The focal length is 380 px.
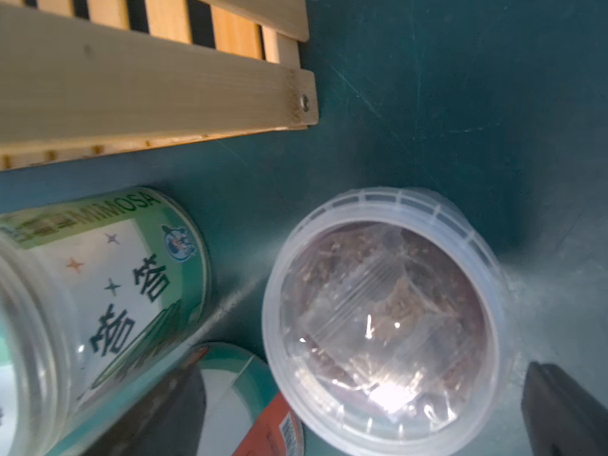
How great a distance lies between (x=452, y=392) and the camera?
116 mm

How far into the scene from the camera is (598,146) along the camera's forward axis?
127mm

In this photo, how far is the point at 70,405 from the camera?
6.03 inches

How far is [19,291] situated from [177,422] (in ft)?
0.24

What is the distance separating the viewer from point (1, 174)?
0.822ft

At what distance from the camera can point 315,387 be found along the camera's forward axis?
129mm

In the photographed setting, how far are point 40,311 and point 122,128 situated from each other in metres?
0.09

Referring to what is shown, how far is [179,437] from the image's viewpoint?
102mm

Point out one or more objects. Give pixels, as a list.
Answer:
- seed container (382,327)

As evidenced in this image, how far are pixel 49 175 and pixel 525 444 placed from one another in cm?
27.1

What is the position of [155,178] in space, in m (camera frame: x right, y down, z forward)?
(-0.074, -0.025, 0.208)

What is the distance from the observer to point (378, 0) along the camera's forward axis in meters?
0.15

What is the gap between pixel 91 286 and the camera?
0.504 feet

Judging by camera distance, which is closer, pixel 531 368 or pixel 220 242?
pixel 531 368

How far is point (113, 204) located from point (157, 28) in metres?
0.07

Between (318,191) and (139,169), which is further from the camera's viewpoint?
(139,169)

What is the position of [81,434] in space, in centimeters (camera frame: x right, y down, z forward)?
(-8.7, 7.5, 18.1)
